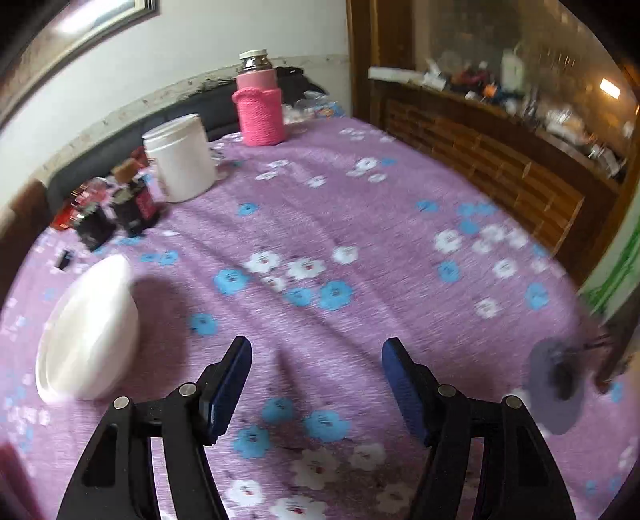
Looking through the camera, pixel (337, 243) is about 22.8 centimetres away.
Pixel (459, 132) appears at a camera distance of 66.2 centimetres.
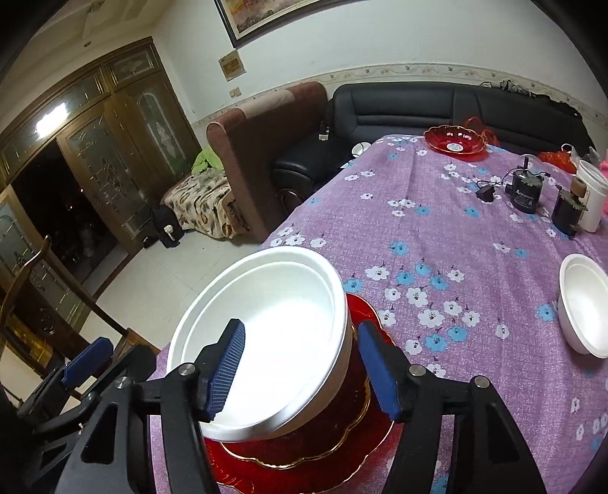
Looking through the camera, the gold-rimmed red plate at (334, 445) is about 13.0 centimetres away.
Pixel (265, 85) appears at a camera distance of 169.3 centimetres.
